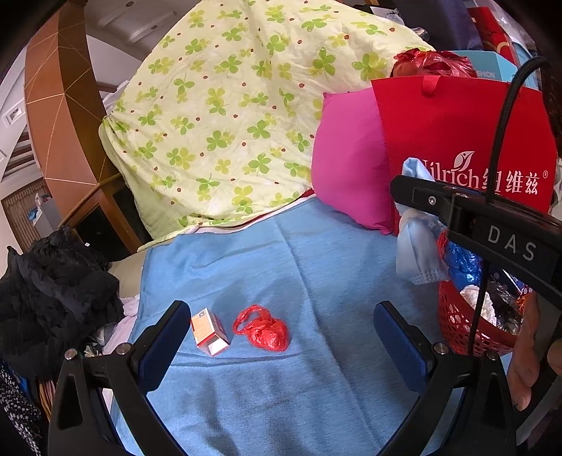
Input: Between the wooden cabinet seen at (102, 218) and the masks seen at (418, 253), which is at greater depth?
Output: The wooden cabinet, by depth.
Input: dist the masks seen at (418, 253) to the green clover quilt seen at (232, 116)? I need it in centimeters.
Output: The distance is about 98.9 cm.
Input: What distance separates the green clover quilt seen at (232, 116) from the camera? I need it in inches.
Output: The depth is 33.4 in.
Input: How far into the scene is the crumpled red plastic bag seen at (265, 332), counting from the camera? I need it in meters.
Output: Its depth is about 0.306 m.
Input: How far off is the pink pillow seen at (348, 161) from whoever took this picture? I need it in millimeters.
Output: It's 455 mm away.
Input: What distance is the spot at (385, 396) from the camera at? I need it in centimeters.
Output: The camera is 19.7 cm from the spot at (385, 396).
